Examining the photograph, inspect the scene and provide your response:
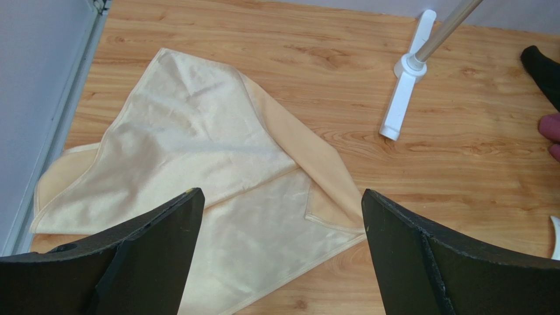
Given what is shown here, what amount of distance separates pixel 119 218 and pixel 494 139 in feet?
2.160

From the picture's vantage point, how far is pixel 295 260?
1.296ft

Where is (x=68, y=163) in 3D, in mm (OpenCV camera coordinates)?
(-311, 5, 405)

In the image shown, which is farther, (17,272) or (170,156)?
(170,156)

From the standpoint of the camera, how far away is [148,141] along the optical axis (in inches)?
17.21

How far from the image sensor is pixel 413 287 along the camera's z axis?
9.1cm

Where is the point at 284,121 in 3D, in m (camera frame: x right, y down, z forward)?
(0.001, -0.066, 0.485)

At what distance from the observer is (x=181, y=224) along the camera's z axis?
0.384 feet

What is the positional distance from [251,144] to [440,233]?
1.272 feet

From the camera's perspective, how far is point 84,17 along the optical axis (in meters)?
0.544

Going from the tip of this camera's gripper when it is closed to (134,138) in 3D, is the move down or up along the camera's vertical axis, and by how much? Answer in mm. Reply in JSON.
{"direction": "up", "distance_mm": 52}

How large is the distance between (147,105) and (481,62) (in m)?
0.694

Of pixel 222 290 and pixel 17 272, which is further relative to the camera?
pixel 222 290

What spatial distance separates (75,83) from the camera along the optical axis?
0.505 m

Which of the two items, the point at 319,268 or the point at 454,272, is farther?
the point at 319,268

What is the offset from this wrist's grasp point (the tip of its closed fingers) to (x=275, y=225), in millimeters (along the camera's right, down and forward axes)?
(-11, 76, 262)

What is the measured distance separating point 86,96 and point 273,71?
315mm

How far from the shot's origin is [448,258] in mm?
72

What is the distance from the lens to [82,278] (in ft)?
0.197

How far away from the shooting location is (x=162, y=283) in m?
0.100

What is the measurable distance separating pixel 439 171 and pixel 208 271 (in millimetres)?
408

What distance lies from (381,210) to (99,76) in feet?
1.716

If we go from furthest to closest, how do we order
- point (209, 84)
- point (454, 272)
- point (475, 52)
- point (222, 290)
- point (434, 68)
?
point (475, 52) → point (434, 68) → point (209, 84) → point (222, 290) → point (454, 272)

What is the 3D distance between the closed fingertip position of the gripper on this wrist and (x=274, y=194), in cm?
28.4

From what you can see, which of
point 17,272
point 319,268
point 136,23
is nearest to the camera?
point 17,272

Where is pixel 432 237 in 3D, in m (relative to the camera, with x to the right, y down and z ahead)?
(0.044, 0.023, 0.083)

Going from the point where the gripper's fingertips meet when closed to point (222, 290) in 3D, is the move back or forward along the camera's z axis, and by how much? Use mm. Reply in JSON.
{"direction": "forward", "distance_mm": 218}
